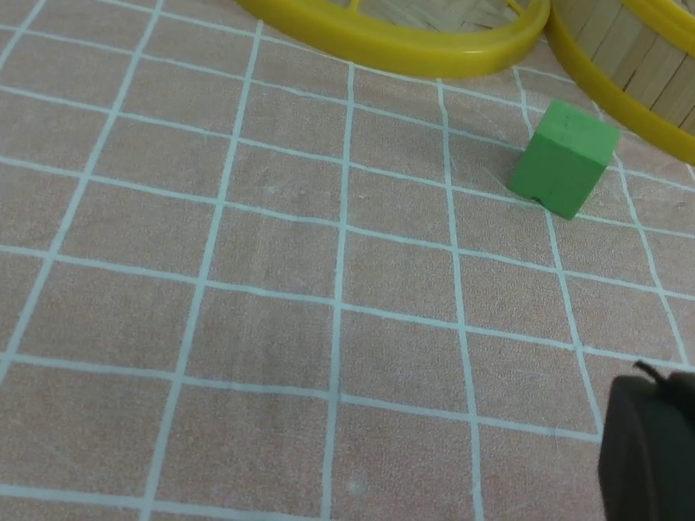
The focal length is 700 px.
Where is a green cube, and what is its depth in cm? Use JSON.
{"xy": [562, 163], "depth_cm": 30.7}
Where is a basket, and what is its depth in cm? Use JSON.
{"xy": [428, 19], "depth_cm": 36.8}
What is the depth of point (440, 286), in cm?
27.3
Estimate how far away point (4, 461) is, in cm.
18.5
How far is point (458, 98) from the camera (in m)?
0.363
